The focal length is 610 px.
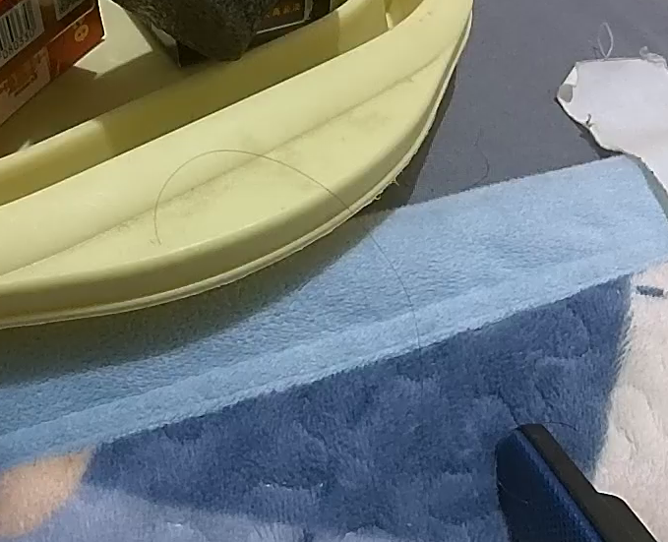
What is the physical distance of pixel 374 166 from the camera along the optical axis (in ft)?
0.365

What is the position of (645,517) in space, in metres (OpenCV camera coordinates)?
(0.063, 0.048, 0.100)

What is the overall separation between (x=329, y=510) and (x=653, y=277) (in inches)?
3.73

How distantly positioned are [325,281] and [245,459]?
41 mm

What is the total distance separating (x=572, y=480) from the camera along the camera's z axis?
8.9 centimetres

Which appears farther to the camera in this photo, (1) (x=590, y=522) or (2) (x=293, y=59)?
(2) (x=293, y=59)

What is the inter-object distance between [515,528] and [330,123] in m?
0.083

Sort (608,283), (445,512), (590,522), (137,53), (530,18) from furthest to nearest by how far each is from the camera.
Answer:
(530,18), (137,53), (608,283), (445,512), (590,522)

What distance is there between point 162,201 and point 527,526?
0.084 m

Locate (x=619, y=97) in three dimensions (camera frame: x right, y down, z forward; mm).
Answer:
(99, -57, 183)

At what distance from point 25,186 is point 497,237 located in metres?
0.103

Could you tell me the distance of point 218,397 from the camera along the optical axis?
107mm

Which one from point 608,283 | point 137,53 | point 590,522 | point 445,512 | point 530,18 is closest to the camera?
point 590,522

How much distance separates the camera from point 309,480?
0.101m

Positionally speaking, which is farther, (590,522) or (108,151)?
(108,151)

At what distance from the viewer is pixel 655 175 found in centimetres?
15.1

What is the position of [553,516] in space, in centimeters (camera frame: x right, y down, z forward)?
(3.6, 3.9, 8.7)

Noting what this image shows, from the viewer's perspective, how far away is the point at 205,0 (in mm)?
106

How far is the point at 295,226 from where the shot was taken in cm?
10.3

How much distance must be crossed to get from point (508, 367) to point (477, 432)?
0.051 ft

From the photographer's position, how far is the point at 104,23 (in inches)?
6.90

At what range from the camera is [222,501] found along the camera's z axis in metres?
0.097

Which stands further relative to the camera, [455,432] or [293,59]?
[293,59]
